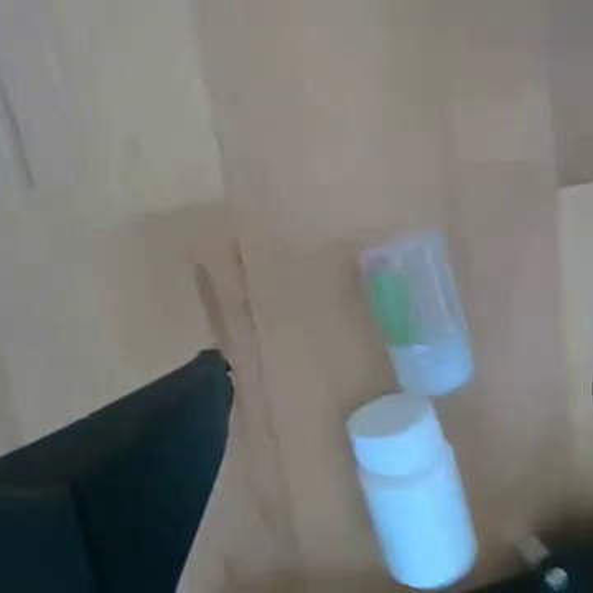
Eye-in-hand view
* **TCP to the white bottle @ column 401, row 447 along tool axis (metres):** 0.07
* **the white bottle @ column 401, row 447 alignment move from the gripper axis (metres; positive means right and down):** 0.01, 0.07
